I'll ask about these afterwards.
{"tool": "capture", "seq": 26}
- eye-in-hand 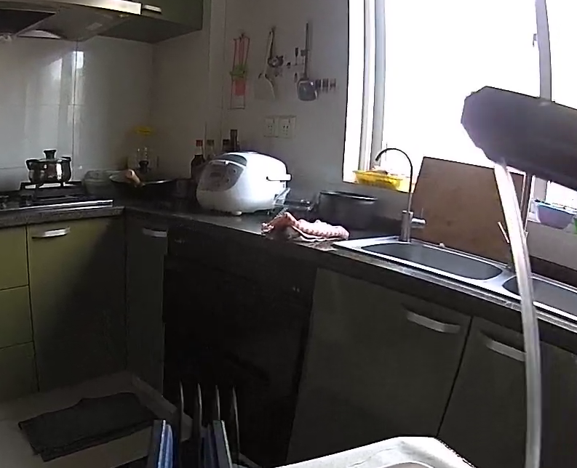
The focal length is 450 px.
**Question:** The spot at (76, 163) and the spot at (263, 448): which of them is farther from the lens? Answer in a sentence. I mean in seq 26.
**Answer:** I think the spot at (76, 163).

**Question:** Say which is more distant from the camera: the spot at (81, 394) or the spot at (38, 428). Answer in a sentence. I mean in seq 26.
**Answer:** The spot at (81, 394) sits farther back.

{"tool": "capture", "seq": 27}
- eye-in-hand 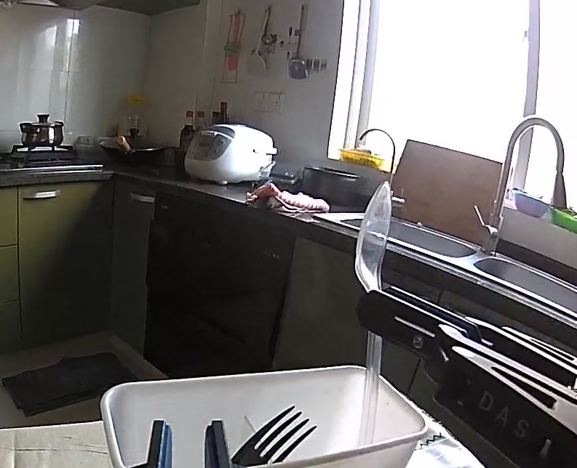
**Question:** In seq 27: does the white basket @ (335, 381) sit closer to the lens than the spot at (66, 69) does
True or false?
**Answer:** True

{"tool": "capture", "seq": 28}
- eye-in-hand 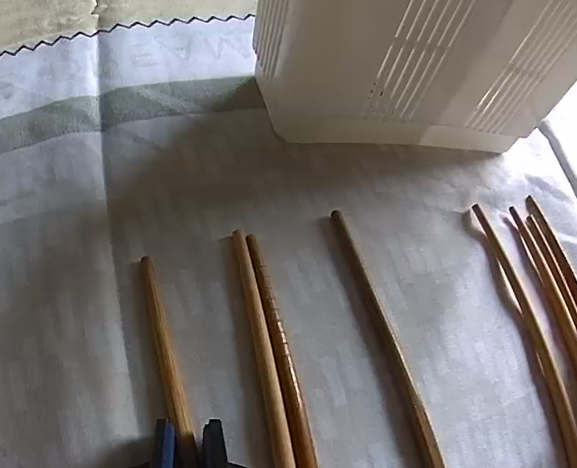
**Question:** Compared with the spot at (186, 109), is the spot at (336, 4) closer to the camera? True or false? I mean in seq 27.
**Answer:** True

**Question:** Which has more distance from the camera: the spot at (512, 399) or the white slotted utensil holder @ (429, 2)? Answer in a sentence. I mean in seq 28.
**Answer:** It's the spot at (512, 399).

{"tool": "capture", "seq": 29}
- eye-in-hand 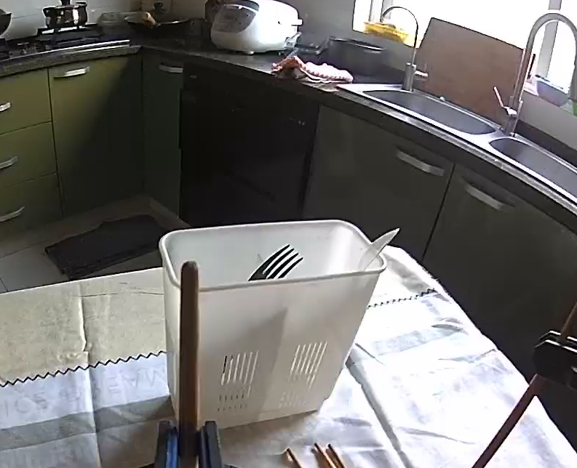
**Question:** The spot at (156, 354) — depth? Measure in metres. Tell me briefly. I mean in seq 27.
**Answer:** About 1.61 m from the camera.

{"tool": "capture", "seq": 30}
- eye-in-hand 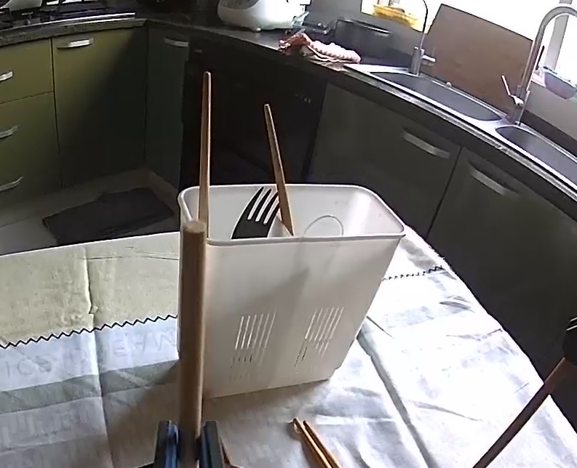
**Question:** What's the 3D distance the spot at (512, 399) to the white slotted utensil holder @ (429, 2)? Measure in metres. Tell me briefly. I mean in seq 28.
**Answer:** Around 0.14 m, point to point.

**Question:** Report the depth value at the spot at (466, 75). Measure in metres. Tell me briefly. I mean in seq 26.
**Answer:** Somewhere near 1.47 m.

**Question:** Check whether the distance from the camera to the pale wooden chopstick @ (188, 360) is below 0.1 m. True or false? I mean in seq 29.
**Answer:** False

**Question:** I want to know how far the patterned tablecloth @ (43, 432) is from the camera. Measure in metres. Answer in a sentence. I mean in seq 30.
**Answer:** It's about 0.27 m away.

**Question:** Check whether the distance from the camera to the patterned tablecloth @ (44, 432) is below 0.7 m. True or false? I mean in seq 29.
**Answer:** True

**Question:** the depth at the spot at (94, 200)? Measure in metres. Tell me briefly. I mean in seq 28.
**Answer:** Roughly 0.15 m.

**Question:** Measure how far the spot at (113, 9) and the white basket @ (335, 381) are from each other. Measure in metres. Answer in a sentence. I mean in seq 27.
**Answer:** The distance is about 2.36 m.

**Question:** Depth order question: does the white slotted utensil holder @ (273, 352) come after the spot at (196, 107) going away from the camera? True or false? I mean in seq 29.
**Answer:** False

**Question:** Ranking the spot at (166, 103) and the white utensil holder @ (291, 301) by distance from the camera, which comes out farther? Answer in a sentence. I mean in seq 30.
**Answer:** The farther one is the spot at (166, 103).

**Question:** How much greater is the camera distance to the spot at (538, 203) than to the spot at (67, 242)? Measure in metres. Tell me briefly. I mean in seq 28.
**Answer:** Estimated 0.07 m.

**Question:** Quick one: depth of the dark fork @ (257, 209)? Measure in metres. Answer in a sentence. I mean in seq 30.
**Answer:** It's roughly 0.31 m from the lens.

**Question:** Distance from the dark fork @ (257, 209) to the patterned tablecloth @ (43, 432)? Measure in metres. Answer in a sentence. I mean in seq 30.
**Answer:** I get 0.23 m.

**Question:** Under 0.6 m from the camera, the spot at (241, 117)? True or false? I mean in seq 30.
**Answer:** False

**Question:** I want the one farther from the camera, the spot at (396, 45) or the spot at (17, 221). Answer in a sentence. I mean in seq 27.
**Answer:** My answer is the spot at (396, 45).

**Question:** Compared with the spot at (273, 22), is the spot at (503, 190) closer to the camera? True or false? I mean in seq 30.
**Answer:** True

